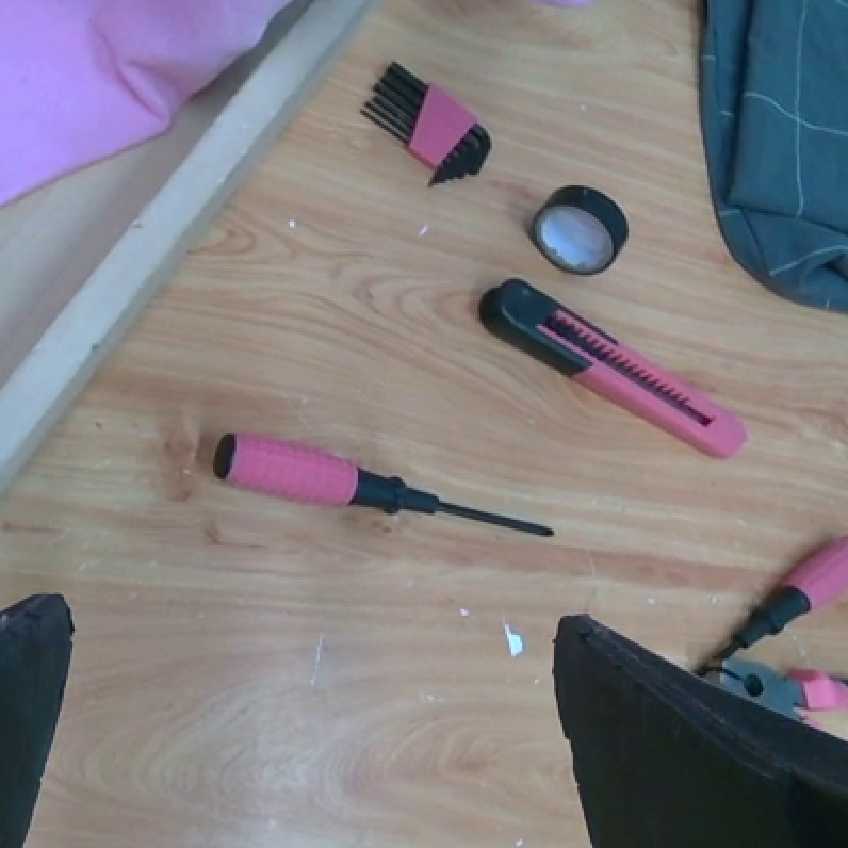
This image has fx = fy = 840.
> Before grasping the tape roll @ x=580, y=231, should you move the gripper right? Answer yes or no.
yes
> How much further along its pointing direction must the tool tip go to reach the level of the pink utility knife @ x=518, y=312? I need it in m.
About 0.231 metres.
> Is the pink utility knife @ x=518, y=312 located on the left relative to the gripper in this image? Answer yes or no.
no
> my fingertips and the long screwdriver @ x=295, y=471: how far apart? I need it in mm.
About 178 millimetres straight-line.
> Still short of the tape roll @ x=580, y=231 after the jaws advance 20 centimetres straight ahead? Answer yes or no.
yes
